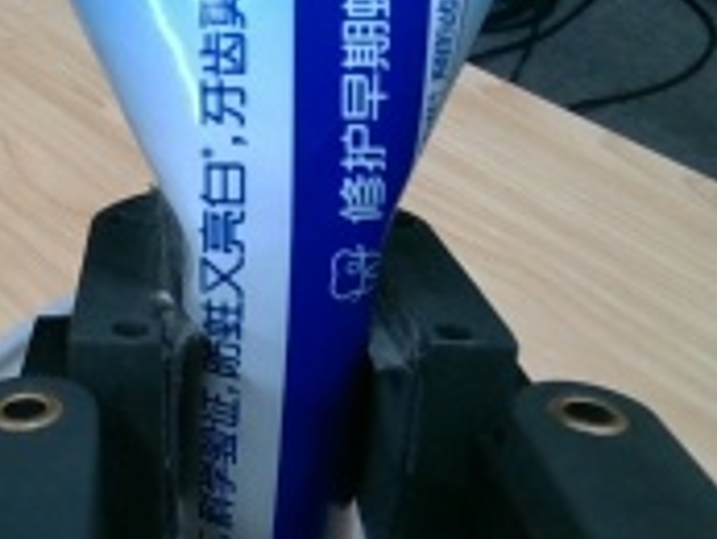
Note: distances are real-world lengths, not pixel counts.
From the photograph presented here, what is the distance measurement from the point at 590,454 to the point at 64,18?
0.569 metres

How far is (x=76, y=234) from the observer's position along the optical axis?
441mm

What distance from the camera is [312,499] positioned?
3.51 inches

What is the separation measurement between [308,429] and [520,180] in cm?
41.5

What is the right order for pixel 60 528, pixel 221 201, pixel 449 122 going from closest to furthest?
pixel 60 528, pixel 221 201, pixel 449 122

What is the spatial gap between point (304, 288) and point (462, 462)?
20mm

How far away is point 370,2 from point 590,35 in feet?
5.718

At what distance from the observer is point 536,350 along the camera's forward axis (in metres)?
0.414

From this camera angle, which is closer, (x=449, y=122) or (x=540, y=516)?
(x=540, y=516)

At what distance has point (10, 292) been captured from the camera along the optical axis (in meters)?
0.413

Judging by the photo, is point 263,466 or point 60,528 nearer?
point 60,528

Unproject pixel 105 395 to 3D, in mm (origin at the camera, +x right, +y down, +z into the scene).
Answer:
(-21, 11, 74)

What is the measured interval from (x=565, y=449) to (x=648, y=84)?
165.3 centimetres

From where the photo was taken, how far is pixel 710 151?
4.986 feet

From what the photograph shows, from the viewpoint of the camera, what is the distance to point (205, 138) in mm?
76

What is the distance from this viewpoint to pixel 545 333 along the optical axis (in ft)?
1.384

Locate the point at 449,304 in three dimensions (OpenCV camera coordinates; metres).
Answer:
(0.008, 0.003, 0.085)

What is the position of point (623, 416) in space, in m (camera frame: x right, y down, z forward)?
(0.021, 0.012, 0.078)

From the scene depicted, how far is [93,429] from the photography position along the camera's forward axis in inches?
2.66

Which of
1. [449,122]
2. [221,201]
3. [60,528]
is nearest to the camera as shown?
[60,528]

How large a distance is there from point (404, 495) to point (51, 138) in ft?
1.485

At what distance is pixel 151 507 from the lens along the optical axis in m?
0.079

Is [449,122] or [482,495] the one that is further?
[449,122]
